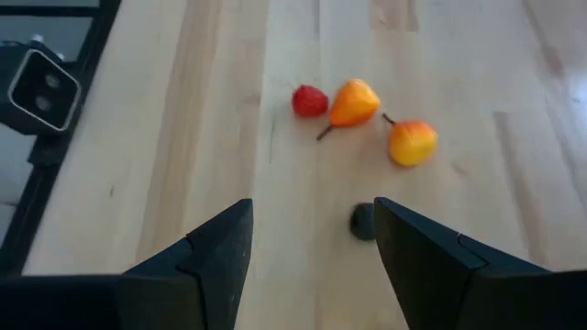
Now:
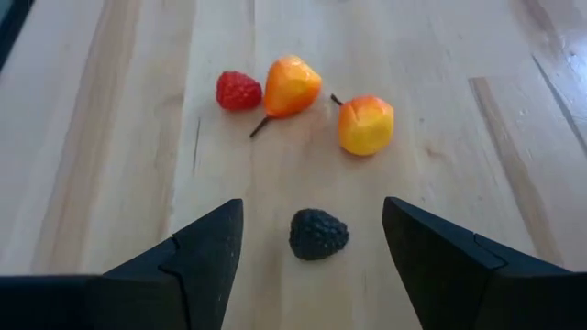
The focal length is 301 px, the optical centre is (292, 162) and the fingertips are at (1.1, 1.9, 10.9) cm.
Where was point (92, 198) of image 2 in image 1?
[188, 172]
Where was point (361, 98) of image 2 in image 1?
[412, 121]
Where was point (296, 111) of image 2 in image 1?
[355, 123]
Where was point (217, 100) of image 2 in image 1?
[292, 106]
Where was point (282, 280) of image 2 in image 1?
[335, 258]
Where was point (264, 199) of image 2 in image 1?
[326, 190]
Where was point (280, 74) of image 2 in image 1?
[349, 95]
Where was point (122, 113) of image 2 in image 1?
[208, 105]
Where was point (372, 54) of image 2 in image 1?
[418, 82]
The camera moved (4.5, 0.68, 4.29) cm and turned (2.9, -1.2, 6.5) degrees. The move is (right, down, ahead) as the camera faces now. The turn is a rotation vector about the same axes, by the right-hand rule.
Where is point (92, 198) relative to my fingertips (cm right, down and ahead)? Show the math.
Match in image 1: (188, 172)
Lens distortion: small
Corrected for the turn = (188, 172) rotated by (-2.9, 1.2, -6.5) degrees = (197, 198)
Parallax in x = 197 − 92 = 105 px
Pixels from centre = 197 − 292 = -95 px
Depth = (focal length × move right − pixels from centre × move ahead) / parallax = (301 × 4.5 − (-95) × 4.29) / 105 = (1354.5 − (-407.55)) / 105 = 1762.05 / 105 = 16.8 cm
Right of the camera = (x − centre x) × depth / focal length = (92 − 292) × 16.8 / 301 = -11.2 cm
Down from the camera = (y − centre y) × depth / focal length = (198 − 162) × 16.8 / 301 = 2.0 cm
Offset = (right, down, depth) − fingertips = (-11.2, 2.0, 16.8) − (1.1, 1.9, 10.9) = (-12.3, 0.1, 5.9) cm
If I closed now, would that point be between the fingertips? no
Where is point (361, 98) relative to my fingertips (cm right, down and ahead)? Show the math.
Match in image 1: (412, 121)
Lens distortion: small
Corrected for the turn = (412, 121) rotated by (-2.9, 1.2, -6.5) degrees = (414, 122)
Parallax in x = 414 − 361 = 53 px
Pixels from centre = 414 − 292 = 122 px
Depth = (focal length × move right − pixels from centre × move ahead) / parallax = (301 × 4.5 − 122 × 4.29) / 53 = (1354.5 − 523.38) / 53 = 831.12 / 53 = 15.7 cm
Right of the camera = (x − centre x) × depth / focal length = (361 − 292) × 15.7 / 301 = 3.6 cm
Down from the camera = (y − centre y) × depth / focal length = (98 − 162) × 15.7 / 301 = -3.3 cm
Offset = (right, down, depth) − fingertips = (3.6, -3.3, 15.7) − (1.1, 1.9, 10.9) = (2.5, -5.2, 4.8) cm
If I closed now, would that point be between the fingertips? no
